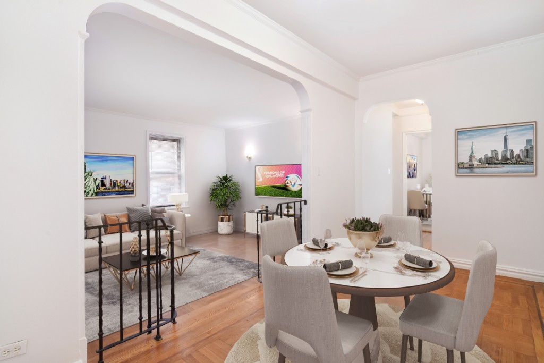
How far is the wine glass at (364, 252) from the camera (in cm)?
170.0
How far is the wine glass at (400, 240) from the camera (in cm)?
203.3
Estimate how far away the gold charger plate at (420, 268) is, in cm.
164.3
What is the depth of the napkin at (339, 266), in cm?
163.0
